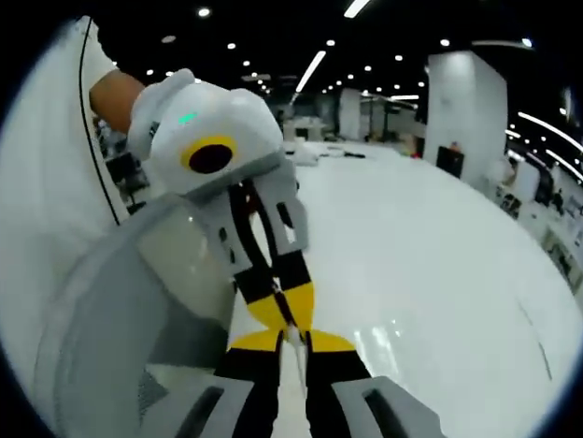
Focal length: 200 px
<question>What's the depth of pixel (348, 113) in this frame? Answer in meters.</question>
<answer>Approximately 4.067m.</answer>
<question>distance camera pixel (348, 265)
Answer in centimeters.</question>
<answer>The depth is 32.6cm.</answer>
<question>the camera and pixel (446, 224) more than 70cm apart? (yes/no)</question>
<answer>no</answer>
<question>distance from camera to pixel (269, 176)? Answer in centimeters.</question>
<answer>The camera is 13.2cm from pixel (269, 176).</answer>
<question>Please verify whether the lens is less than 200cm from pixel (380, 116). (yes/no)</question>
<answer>no</answer>
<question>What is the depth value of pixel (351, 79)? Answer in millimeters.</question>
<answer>It's roughly 3656mm from the lens.</answer>
